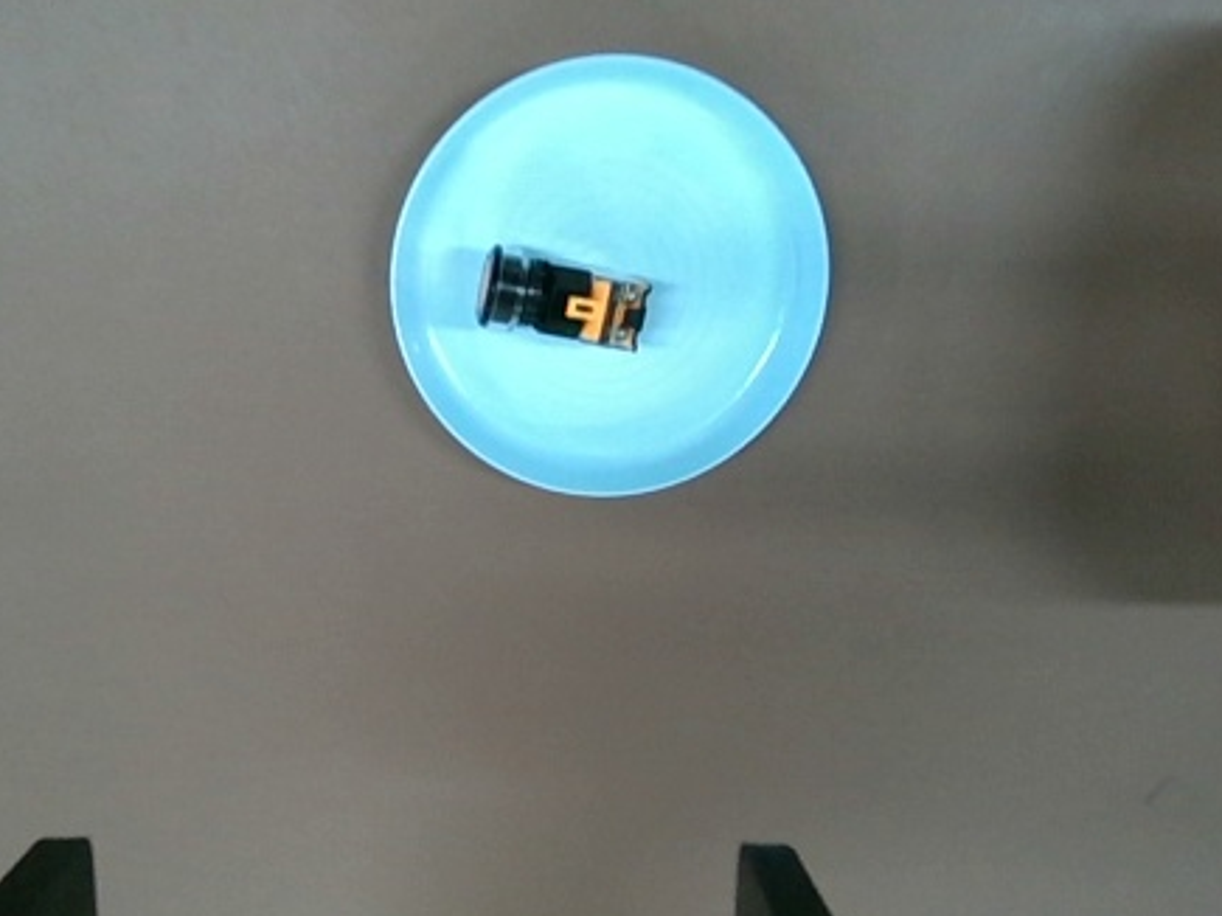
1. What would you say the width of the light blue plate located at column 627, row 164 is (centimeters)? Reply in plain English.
18.6 cm
